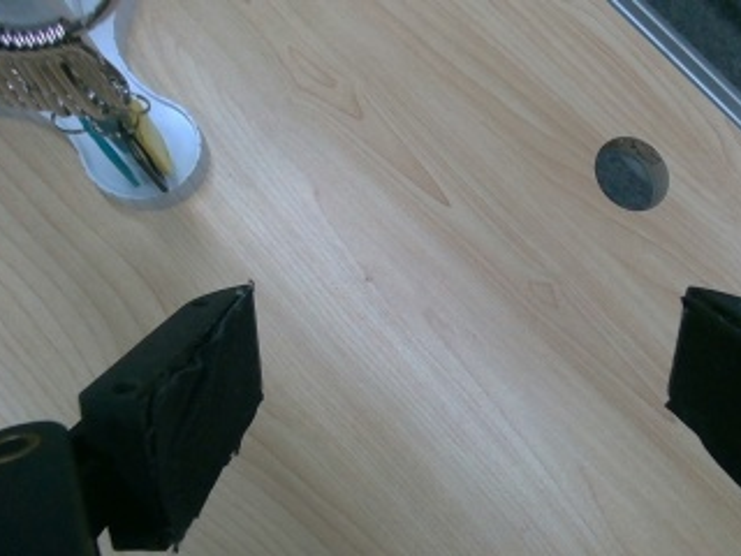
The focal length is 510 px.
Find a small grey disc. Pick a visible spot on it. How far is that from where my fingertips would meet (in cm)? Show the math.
Where the fingertips would meet: at (460, 307), depth ≈ 11.2 cm
Small grey disc: at (631, 172), depth ≈ 31.6 cm
Forward = object depth - fingertip depth = 31.6 - 11.2 = 20.4 cm
Right of the fingertips ≈ 12.3 cm
Down from the fingertips ≈ -7.2 cm
Total distance = √(forward² + right² + down²) = √(20.4² + 12.3² + (-7.2)²) = 24.9 cm
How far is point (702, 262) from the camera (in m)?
0.31
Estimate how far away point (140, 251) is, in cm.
25.6
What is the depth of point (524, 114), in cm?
30.9
